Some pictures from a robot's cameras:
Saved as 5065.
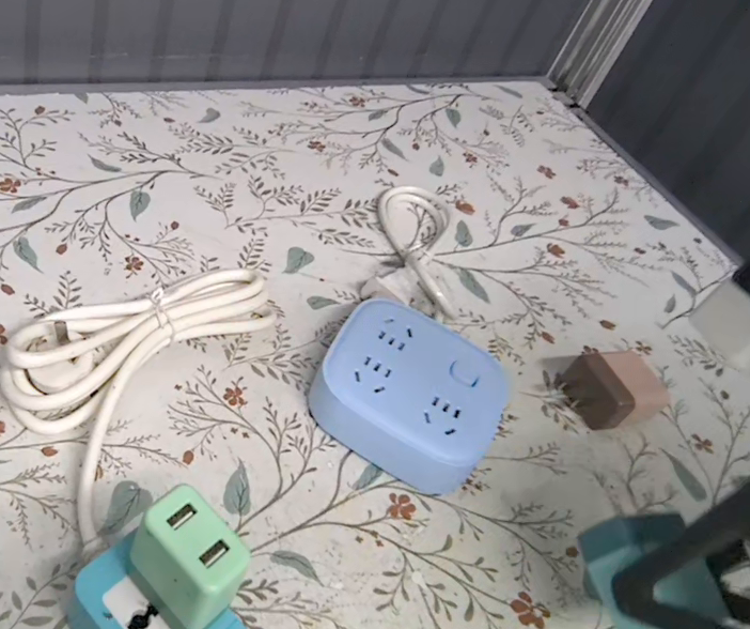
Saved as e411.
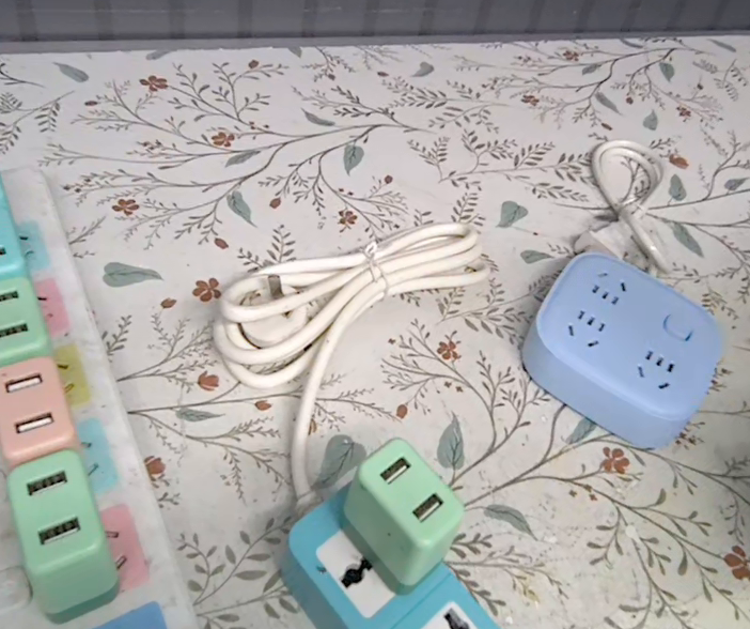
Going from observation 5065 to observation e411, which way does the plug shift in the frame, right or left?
Right
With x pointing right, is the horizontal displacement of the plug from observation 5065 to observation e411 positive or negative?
Positive
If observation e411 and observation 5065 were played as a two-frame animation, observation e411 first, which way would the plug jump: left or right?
Left
